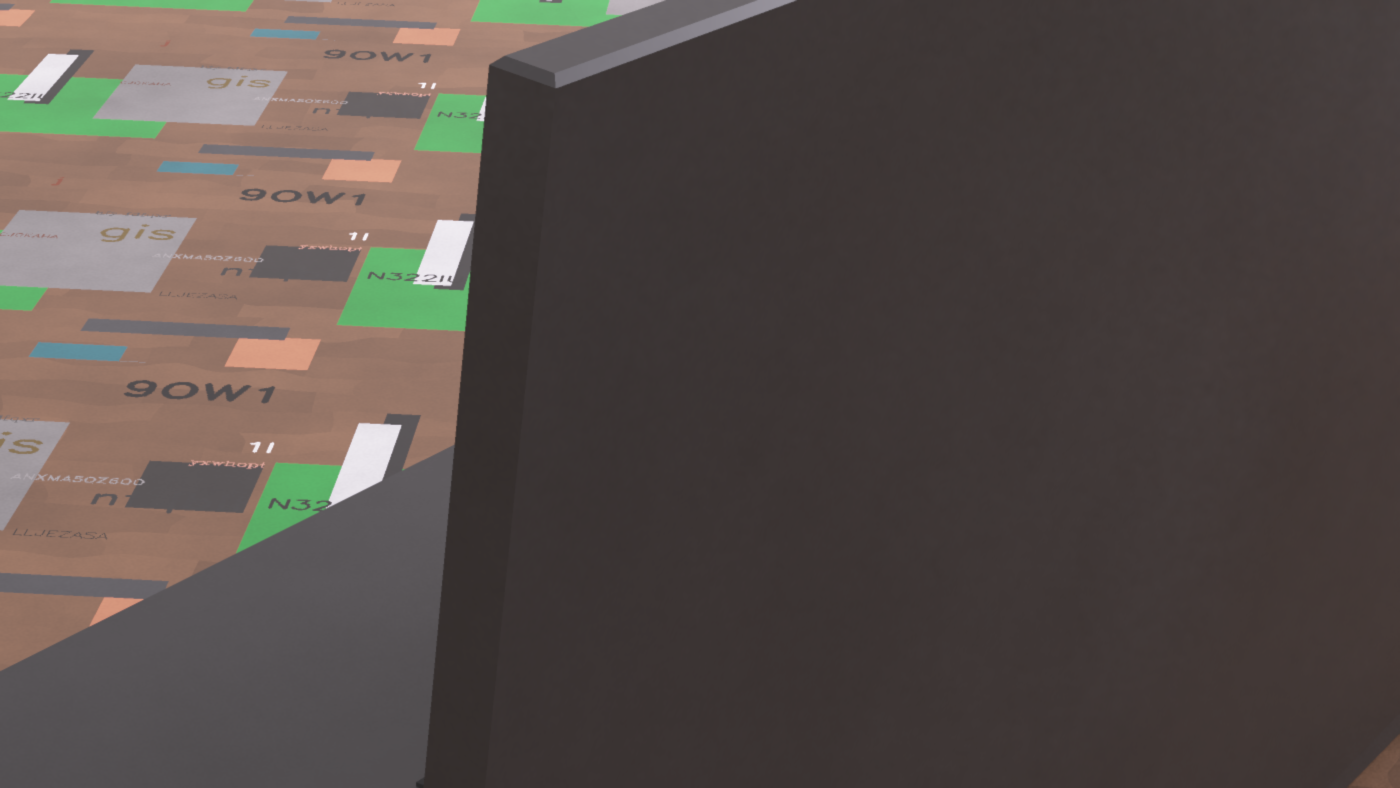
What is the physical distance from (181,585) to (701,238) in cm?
37.6

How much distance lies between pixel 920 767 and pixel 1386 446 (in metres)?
0.178

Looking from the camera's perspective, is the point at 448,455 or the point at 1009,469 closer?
the point at 1009,469

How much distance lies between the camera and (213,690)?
620 mm

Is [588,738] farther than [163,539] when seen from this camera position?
No

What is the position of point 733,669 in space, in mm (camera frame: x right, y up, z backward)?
(4, -33, -354)

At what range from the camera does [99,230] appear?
0.918m

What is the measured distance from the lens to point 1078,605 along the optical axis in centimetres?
44.7

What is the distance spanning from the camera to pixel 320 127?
1.023 metres

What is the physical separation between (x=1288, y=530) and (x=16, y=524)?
334 mm

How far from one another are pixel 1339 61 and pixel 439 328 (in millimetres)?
426

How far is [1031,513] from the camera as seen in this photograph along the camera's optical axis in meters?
0.418

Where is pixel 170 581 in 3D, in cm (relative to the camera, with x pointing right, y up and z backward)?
(-12.4, -4.4, -69.4)

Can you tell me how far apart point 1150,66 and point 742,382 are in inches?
3.85

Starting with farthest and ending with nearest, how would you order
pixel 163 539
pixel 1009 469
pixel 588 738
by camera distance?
pixel 163 539 > pixel 1009 469 > pixel 588 738

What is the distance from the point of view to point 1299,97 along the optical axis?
1.485 feet

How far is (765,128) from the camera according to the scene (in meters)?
0.316

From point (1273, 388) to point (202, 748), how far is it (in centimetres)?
23.4

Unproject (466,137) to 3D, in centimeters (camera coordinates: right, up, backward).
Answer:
(-8.0, 8.8, -101.8)

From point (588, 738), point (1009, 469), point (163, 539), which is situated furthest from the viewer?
point (163, 539)

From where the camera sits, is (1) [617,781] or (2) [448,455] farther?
(2) [448,455]

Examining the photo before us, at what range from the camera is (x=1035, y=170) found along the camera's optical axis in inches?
14.93

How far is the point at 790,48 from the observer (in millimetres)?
315
